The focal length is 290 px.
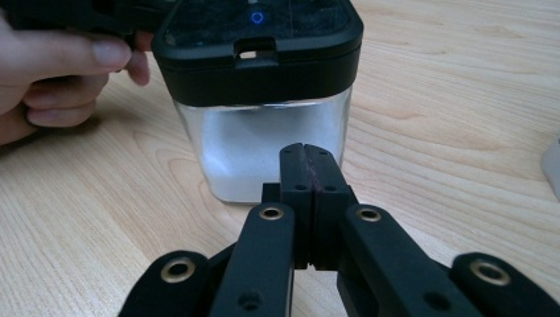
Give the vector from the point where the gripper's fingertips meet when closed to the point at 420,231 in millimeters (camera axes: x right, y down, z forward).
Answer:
(58, 28, 24)

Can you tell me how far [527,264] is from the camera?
0.122 meters

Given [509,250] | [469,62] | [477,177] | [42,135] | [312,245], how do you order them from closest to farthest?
[312,245] < [509,250] < [477,177] < [42,135] < [469,62]

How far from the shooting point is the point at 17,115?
18.3 centimetres

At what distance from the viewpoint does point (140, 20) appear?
0.477ft

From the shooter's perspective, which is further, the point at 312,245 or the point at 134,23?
the point at 134,23

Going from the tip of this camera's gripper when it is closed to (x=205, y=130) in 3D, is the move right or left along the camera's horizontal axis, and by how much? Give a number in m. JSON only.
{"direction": "left", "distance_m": 0.037}

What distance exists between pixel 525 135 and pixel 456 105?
0.043 m

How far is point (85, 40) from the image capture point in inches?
5.92

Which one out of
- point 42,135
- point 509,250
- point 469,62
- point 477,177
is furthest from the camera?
point 469,62

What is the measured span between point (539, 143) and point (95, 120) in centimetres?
29.9

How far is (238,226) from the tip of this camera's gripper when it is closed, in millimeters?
52

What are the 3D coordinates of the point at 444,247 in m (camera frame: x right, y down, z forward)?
(0.075, 0.041, 0.130)

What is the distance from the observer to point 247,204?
0.498 feet

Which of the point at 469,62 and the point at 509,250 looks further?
the point at 469,62

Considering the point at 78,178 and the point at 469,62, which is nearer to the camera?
the point at 78,178

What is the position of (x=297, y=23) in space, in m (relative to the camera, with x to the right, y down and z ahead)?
(0.006, -0.046, 0.098)

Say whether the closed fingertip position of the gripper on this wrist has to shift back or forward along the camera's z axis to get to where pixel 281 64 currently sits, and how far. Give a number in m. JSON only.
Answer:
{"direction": "back", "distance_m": 0.022}

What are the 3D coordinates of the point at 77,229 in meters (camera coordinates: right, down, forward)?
(-0.107, 0.037, 0.150)

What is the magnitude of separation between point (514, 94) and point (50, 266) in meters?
0.302

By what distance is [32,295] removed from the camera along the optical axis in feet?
0.421

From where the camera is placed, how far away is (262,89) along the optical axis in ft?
0.317

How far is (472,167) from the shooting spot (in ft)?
0.528

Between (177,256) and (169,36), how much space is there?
7.5 centimetres

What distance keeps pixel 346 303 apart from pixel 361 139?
0.411ft

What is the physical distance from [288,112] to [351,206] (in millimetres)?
46

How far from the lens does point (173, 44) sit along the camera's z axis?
0.308 ft
